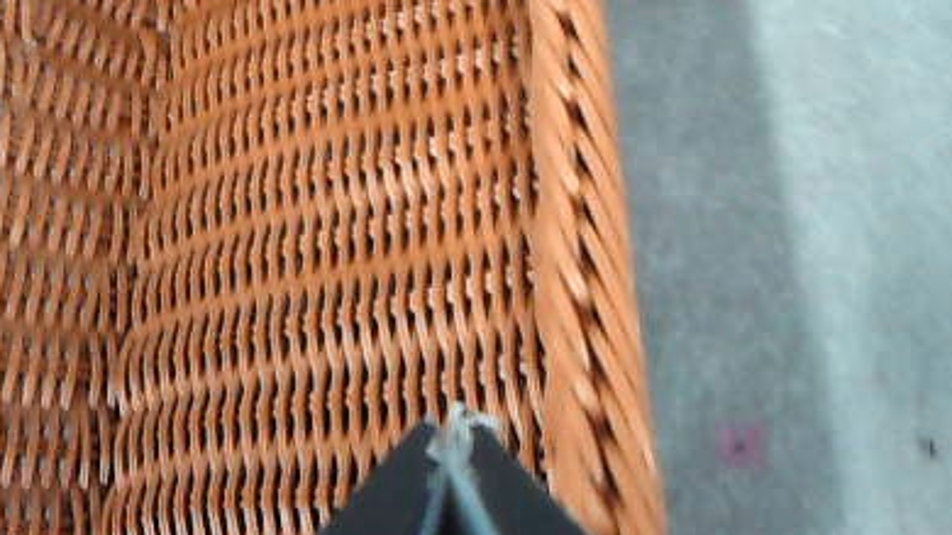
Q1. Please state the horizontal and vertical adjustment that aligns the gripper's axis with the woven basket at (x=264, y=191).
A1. 2.1 inches to the left and 1.1 inches down

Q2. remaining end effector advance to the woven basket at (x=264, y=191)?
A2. 6.8 inches

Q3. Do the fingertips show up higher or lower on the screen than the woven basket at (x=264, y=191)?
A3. lower

